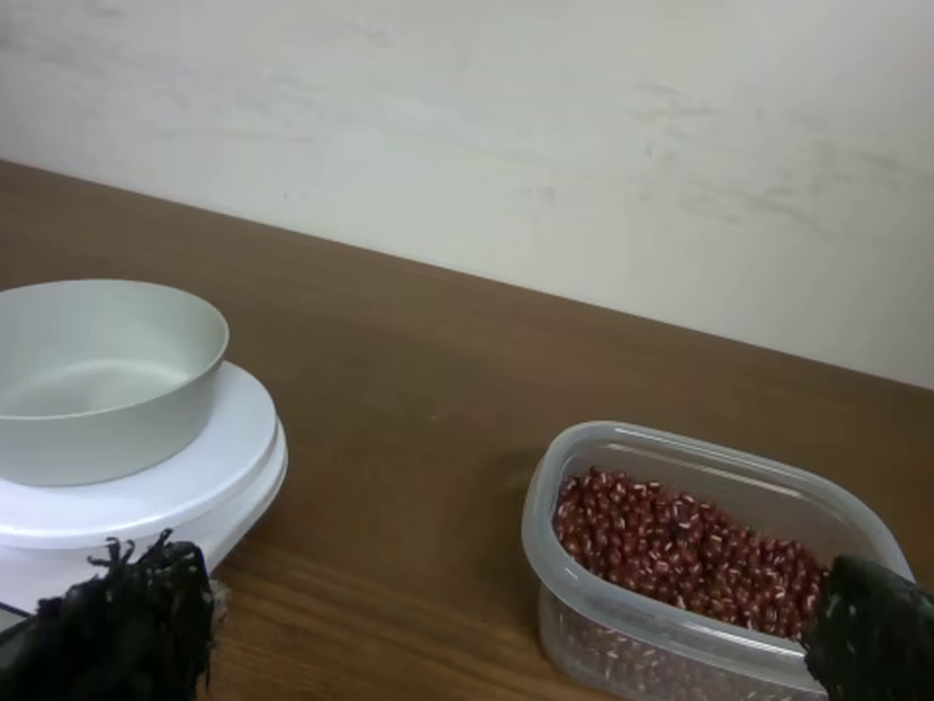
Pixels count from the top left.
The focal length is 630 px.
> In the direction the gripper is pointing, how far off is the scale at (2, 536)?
11.9 cm or so.
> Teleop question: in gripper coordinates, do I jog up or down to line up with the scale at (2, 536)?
Move the gripper down.
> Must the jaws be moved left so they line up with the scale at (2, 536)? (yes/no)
yes
